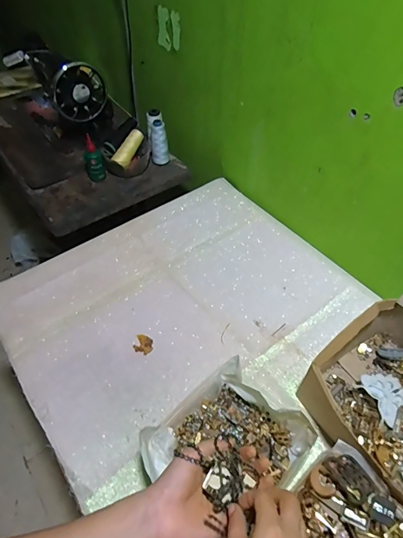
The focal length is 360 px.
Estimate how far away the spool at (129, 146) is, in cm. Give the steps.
Edge pixels: (141, 132), (117, 165)
True span ≈ 10.6 cm
Apparent span = √((141 - 117)² + (165 - 132)²) = 41 px
Distance = focal length · true span / apparent span = 360 · 10.6 / 41 = 93.1 cm
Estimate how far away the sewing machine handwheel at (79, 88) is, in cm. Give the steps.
Edge pixels: (78, 61), (78, 123)
True span ≈ 15.2 cm
Apparent span = 123 - 61 = 62 px
Distance = focal length · true span / apparent span = 360 · 15.2 / 62 = 88.3 cm
